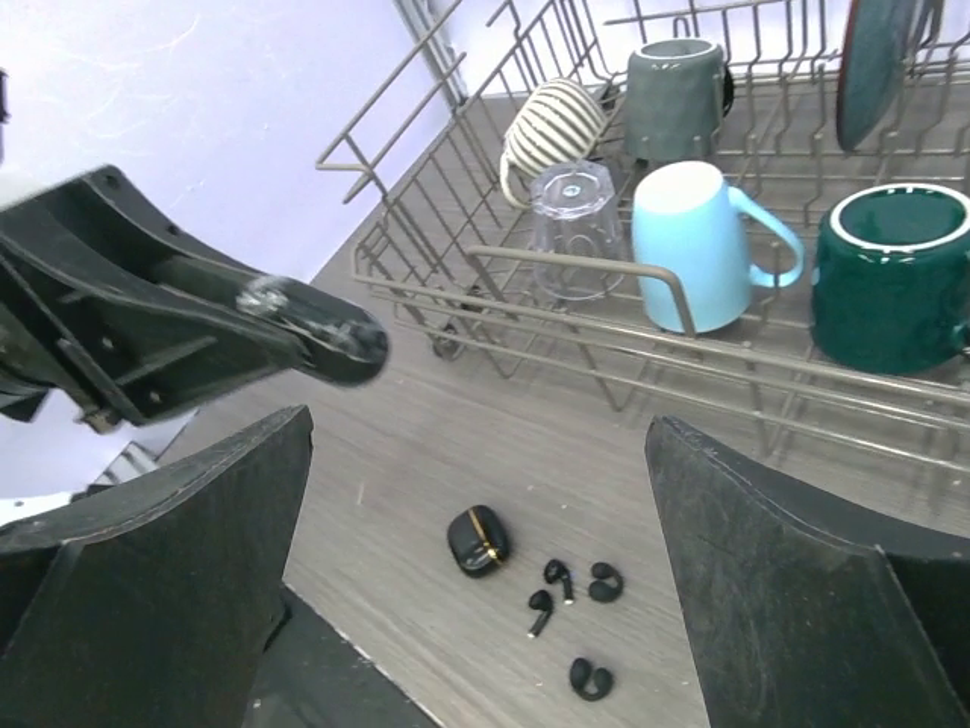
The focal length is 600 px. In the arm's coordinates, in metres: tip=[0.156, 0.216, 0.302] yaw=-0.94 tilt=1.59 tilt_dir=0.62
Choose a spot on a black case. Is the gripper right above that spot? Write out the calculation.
Black case: at (479, 542)
Going straight down, the gripper lands at: (692, 684)
Error right in the picture: about -0.128 m
Error up in the picture: about 0.102 m
Picture right, in the arm's axes = (cos(yaw), sin(yaw)) = (cos(-0.94), sin(-0.94)) = (0.590, -0.808)
Picture up, in the arm's axes = (-sin(yaw), cos(yaw)) = (0.808, 0.590)
Move = error right * picture right + error up * picture up = -0.128 * (0.590, -0.808) + 0.102 * (0.808, 0.590) = (0.007, 0.164) m
Goal = tip + move = (0.156, 0.216) + (0.007, 0.164) = (0.163, 0.380) m
Length of the move = sqrt(0.007^2 + 0.164^2) = 0.164 m
Lined up (within 0.02 m)? 0.164 >= 0.02, so no
